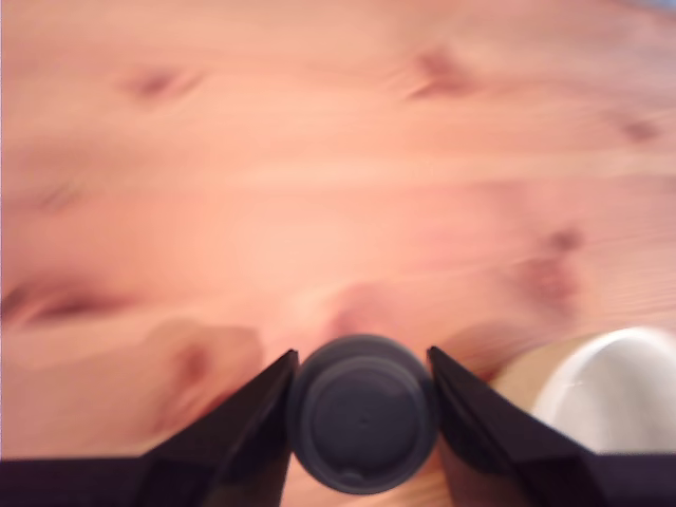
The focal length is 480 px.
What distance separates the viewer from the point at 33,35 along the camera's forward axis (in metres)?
0.188

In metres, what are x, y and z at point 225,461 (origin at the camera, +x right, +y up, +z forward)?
(-0.019, -0.035, 0.080)

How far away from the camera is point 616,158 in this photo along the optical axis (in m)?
0.314

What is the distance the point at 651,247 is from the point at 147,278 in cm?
30.3

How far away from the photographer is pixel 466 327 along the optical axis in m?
0.240

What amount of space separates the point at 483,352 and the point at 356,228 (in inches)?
3.55

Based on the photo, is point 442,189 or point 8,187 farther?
point 442,189

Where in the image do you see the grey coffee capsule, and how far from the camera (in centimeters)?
(361, 412), 9.4 centimeters

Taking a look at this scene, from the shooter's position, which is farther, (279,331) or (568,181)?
(568,181)

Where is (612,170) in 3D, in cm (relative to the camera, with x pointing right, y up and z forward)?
(17.5, 5.2, 31.1)

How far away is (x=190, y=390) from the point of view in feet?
0.603

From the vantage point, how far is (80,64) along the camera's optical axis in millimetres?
193

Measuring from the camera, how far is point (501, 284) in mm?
255

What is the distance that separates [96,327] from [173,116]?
0.299 ft

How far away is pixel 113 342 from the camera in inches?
6.96

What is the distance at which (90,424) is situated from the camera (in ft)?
0.554

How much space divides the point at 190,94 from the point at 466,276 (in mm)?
157
